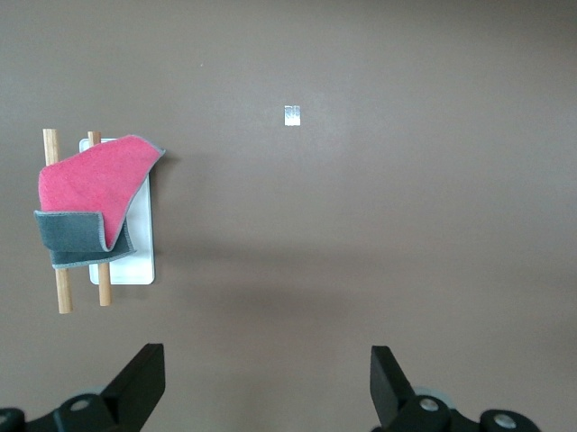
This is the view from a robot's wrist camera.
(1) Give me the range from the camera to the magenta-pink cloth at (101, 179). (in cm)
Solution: 46.2 cm
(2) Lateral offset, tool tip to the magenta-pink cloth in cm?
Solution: left: 24.3 cm
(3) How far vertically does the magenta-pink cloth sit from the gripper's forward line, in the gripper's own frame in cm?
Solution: up: 9.0 cm
